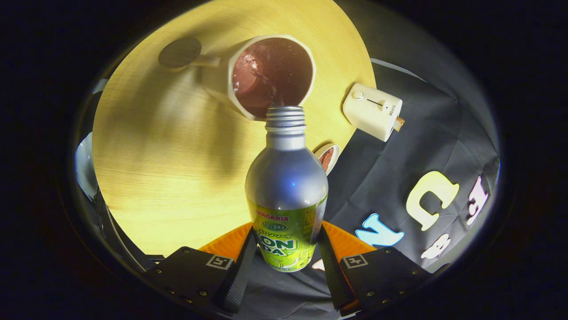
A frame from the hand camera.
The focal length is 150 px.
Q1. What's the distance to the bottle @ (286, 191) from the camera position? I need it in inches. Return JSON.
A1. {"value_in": 3.3}

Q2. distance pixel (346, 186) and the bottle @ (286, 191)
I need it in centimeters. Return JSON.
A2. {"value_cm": 68.9}

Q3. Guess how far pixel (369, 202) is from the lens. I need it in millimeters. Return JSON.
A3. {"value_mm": 629}

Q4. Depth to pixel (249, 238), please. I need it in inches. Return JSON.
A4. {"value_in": 4.3}

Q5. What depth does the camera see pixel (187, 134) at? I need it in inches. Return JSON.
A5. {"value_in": 7.1}

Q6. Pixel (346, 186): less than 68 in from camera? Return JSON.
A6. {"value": true}

